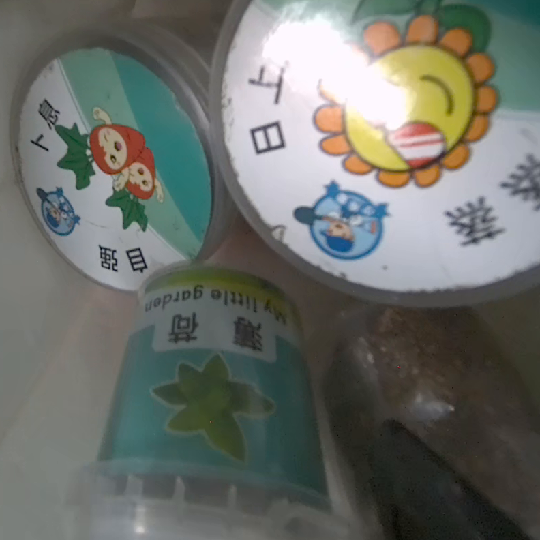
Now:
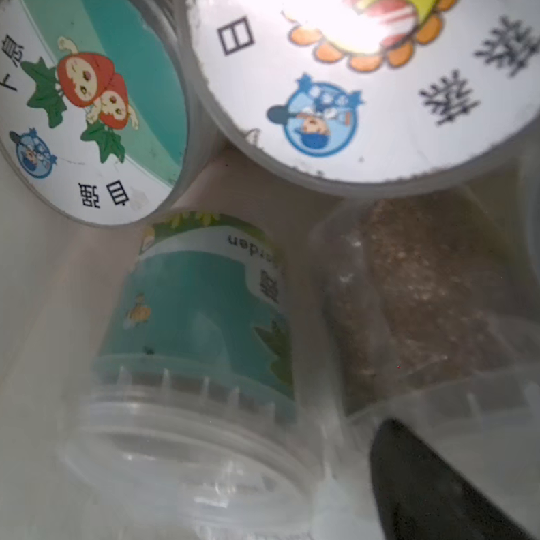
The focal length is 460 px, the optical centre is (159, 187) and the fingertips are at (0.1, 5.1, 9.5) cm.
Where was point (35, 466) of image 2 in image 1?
[27, 532]
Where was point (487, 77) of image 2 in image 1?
[513, 207]
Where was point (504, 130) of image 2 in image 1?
[528, 259]
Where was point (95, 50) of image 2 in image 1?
[128, 123]
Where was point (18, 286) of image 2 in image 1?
[32, 341]
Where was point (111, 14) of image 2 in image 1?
[147, 94]
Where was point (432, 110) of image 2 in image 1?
[457, 231]
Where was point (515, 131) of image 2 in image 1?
[539, 261]
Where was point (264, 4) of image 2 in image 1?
[297, 113]
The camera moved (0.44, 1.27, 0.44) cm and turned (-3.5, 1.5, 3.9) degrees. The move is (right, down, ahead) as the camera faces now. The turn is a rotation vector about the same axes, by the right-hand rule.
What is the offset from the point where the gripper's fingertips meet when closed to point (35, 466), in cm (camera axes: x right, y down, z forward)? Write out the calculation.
In image 1: (27, 532)
Lens distortion: small, but non-square pixels can throw off triangulation
Depth: about 13.5 cm
Right of the camera: about -3.6 cm
Down from the camera: about 7.6 cm
Offset = (right, down, depth) - fingertips = (-3.6, 7.6, 13.5) - (0.1, 5.1, 9.5) = (-3.7, 2.5, 4.0) cm
Between the fingers? no
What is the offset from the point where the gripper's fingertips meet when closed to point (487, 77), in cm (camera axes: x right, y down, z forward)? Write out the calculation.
In image 1: (513, 207)
Lens distortion: small, but non-square pixels can throw off triangulation
Depth: about 8.5 cm
Right of the camera = (x - centre x) * depth / focal length = (487 - 159) * 8.5 / 460 = 6.1 cm
Down from the camera = (y - centre y) * depth / focal length = (77 - 187) * 8.5 / 460 = -2.0 cm
Offset = (right, down, depth) - fingertips = (6.1, -2.0, 8.5) - (0.1, 5.1, 9.5) = (6.0, -7.1, -1.0) cm
Between the fingers? no
